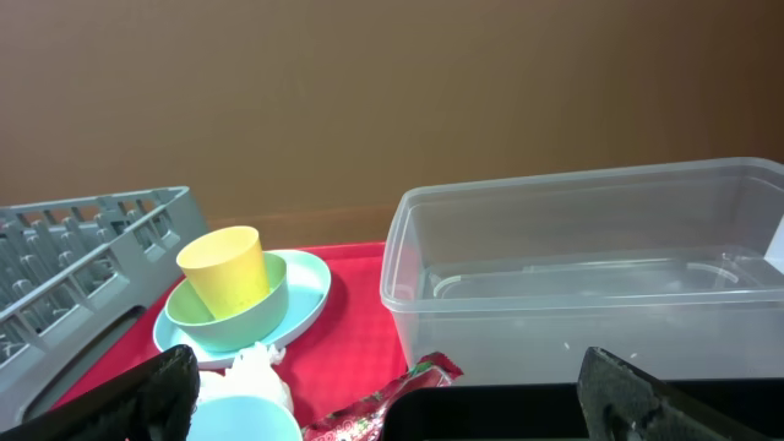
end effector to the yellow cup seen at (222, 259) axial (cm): 23.8
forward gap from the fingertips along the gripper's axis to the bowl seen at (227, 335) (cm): 19.9
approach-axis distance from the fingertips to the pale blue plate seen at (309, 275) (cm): 30.0
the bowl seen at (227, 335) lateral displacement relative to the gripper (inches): left 5.6
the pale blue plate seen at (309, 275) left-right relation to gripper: left
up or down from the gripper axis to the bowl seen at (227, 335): down
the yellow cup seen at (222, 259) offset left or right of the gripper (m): left 0.152
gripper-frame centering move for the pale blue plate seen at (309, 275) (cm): left 8.9, down 16.6
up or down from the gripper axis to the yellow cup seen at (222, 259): down
